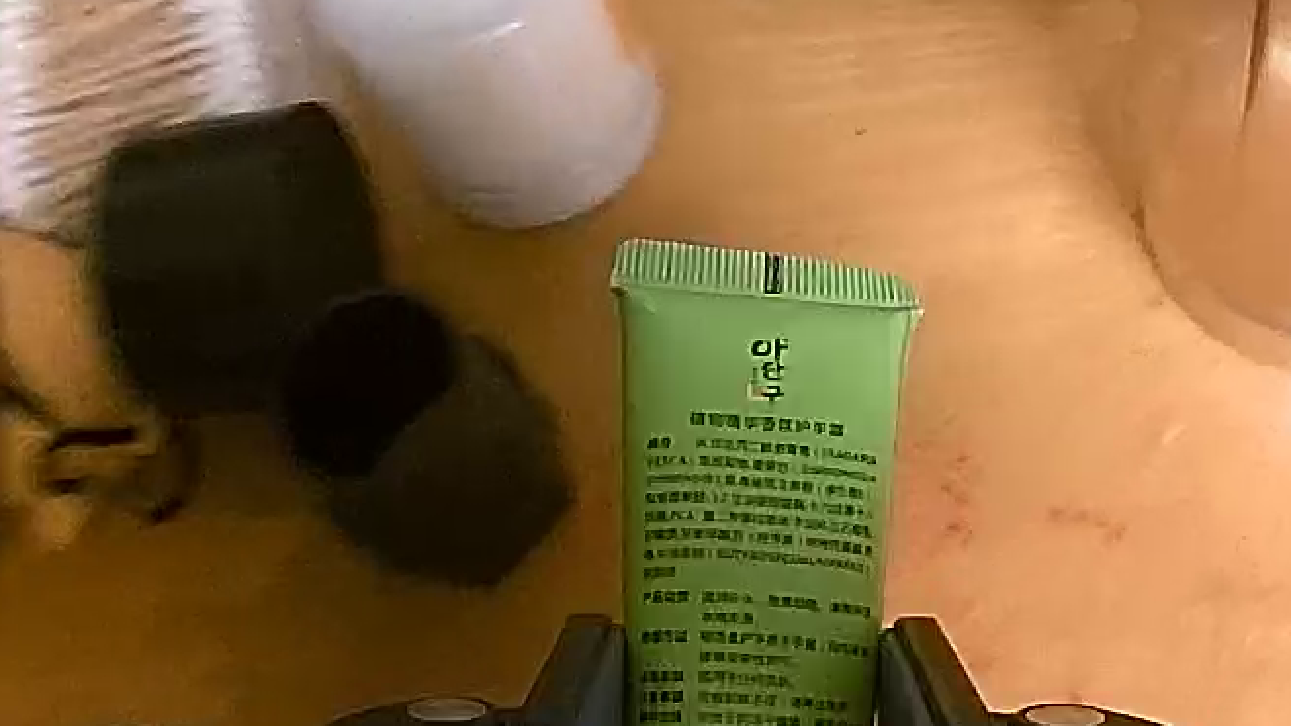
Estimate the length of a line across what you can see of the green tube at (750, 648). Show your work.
Real span ~ 2.2 cm
Edge pixels: (626, 645), (875, 652)
Apparent span = sqrt((875 - 626)**2 + (652 - 645)**2) = 249 px
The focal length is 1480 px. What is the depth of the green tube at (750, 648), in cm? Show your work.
Depth = focal length * real span / apparent span = 1480 * 2.2 / 249 = 13.1 cm
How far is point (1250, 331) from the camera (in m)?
0.217
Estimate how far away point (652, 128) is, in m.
0.262
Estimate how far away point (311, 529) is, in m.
0.246
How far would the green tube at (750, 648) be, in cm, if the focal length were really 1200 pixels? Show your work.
Depth = focal length * real span / apparent span = 1200 * 2.2 / 249 = 10.6 cm
